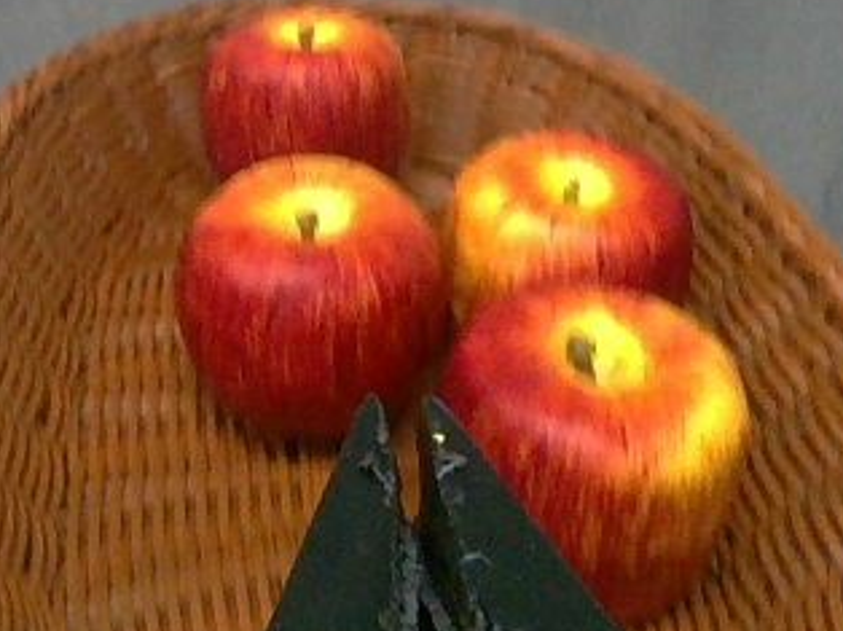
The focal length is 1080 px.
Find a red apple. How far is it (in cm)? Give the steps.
Location: (302, 79)
Edge pixels: (202, 92), (406, 88)
Size in pixels = √((406 − 202)² + (92 − 88)²) = 204 px
Actual size ≈ 6.6 cm
Depth = focal length × actual size / size in pixels = 1080 × 6.6 / 204 = 34.9 cm
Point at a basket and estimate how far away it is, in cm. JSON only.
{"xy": [52, 541], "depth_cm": 25.5}
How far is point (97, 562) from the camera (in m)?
0.25
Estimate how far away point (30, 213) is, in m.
0.33
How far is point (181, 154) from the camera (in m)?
0.39
